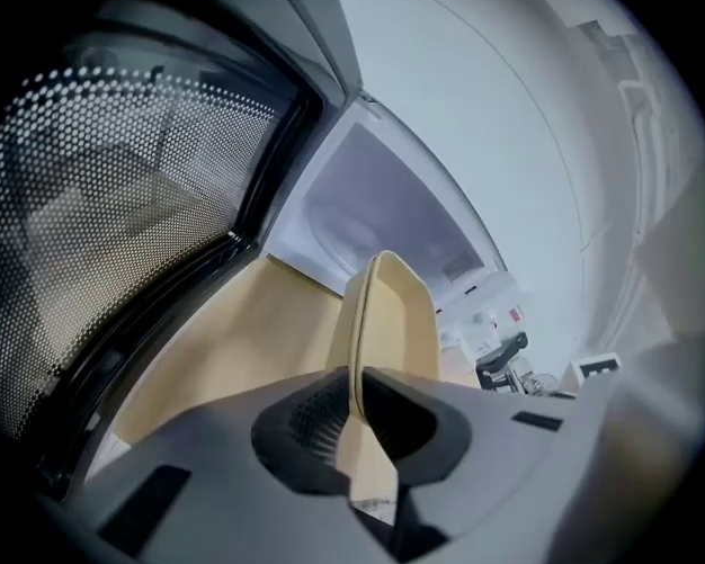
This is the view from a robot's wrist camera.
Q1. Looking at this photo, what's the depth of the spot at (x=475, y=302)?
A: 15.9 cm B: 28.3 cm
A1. B

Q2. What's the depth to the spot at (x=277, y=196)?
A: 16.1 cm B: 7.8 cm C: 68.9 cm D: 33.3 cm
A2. A

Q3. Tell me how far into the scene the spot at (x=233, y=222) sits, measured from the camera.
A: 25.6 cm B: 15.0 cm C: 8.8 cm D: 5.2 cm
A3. B

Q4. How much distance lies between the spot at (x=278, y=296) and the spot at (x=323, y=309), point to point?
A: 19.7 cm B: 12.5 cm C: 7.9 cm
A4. C

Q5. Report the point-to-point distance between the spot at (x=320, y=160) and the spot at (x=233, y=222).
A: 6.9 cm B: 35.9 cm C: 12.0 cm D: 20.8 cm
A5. C

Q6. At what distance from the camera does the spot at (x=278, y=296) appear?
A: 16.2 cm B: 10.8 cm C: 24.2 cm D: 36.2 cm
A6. C

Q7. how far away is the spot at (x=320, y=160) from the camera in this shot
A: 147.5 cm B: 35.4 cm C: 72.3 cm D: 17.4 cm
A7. D

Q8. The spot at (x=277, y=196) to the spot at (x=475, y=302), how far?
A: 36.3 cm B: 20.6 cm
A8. A

